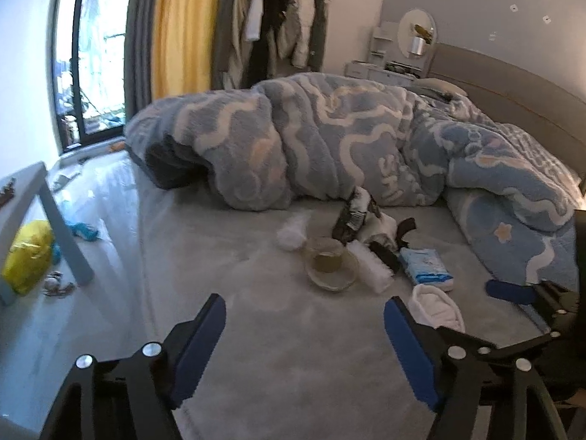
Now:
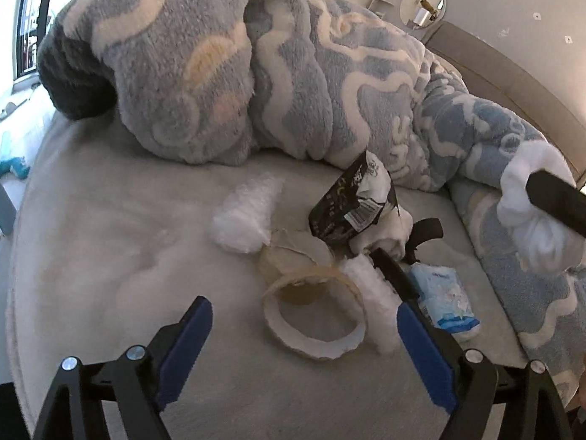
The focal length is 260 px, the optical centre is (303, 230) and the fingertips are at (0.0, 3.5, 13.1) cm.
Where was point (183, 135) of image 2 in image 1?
[252, 193]
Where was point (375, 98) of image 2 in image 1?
[363, 149]
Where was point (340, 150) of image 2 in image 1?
[347, 189]
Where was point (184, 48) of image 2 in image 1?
[247, 148]
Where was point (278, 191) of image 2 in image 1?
[309, 217]
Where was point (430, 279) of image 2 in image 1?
[411, 254]
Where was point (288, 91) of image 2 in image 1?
[306, 160]
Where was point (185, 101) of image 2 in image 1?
[252, 175]
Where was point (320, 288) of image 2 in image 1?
[336, 261]
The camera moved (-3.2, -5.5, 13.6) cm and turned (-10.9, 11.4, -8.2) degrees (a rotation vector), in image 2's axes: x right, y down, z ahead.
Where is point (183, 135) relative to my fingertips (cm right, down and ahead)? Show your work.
In image 1: (252, 193)
Lens distortion: too large to triangulate
Estimated depth ≈ 16.1 cm
Right of the camera ≈ -8.5 cm
Down from the camera ≈ -6.7 cm
Offset = (right, down, depth) - fingertips = (-8.5, -6.7, 16.1) - (0.0, 3.5, 13.1) = (-8.5, -10.2, 3.0) cm
Between the fingers? no
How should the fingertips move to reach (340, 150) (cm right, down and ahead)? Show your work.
In image 1: (347, 189)
Lens distortion: small
With the camera's turn undone = (347, 189) rotated by (10.9, -11.4, 8.2) degrees = (305, 141)
Parallax in x = 305 - 340 = -35 px
Pixels from centre = 305 - 303 = 2 px
Depth = (focal length · move right - pixels from centre · move ahead) / parallax = (260 · (-3.2) - 2 · 13.6) / (-35) = (-832 - 27.2) / (-35) = -859.2 / (-35) = 24.5 cm
Right of the camera ≈ 3.7 cm
Down from the camera ≈ -7.8 cm
Offset = (right, down, depth) - fingertips = (3.7, -7.8, 24.5) - (0.0, 3.5, 13.1) = (3.7, -11.3, 11.4) cm
Between the fingers? no
